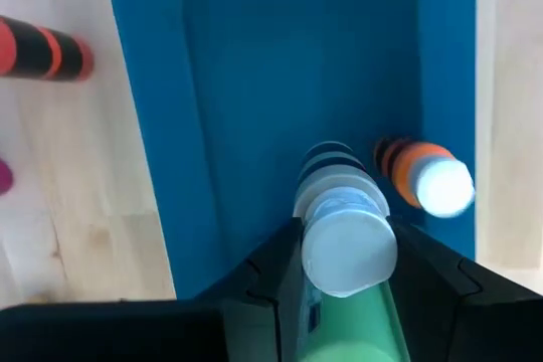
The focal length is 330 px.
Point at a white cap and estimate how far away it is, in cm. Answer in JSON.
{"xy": [443, 181], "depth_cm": 14.6}
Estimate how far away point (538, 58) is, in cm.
23.0
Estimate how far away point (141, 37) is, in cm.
18.2
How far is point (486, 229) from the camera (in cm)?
25.9
